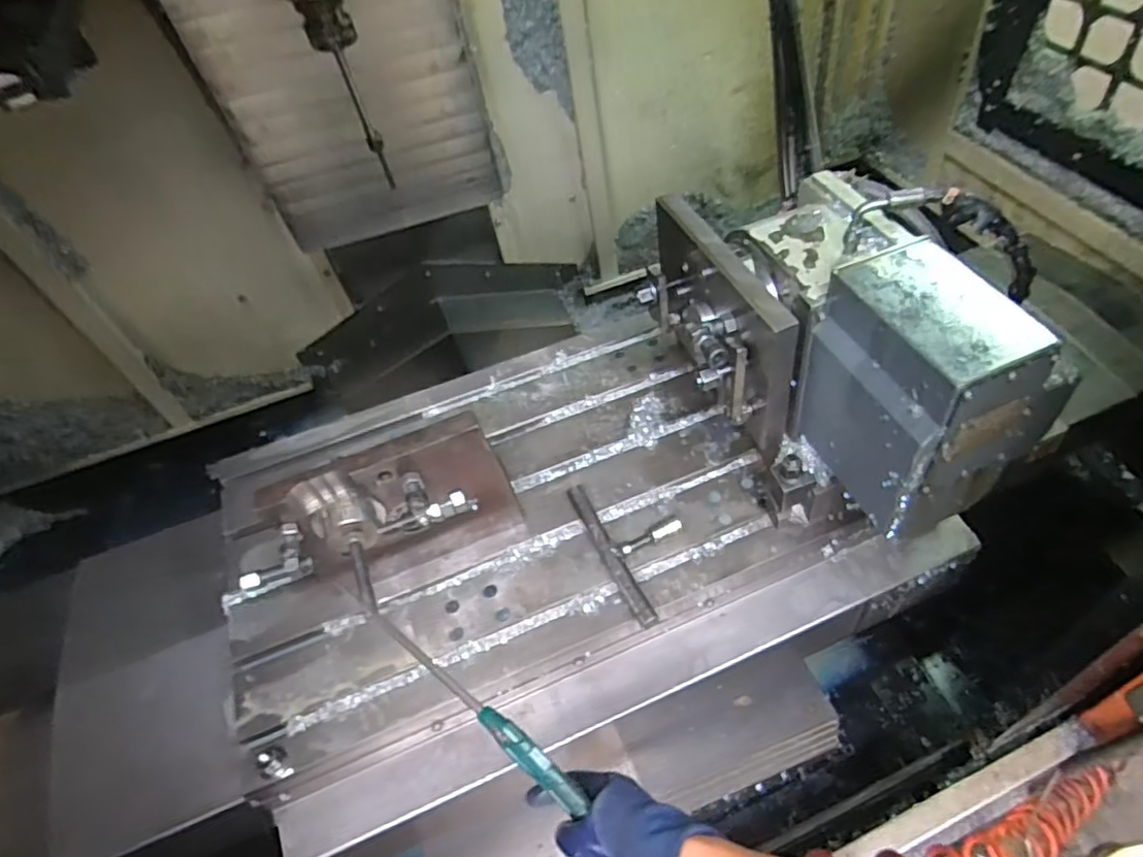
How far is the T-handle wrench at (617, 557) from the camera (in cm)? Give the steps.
Edge pixels: (572, 486), (651, 626)
Physical size across the view ~ 21.5 cm
Size in the image = sqrt((651 - 572)**2 + (626 - 486)**2) = 161 px
Focal length ~ 650 px
Distance from the camera = focal length * physical size / size in the image = 650 * 21.5 / 161 = 86.8 cm
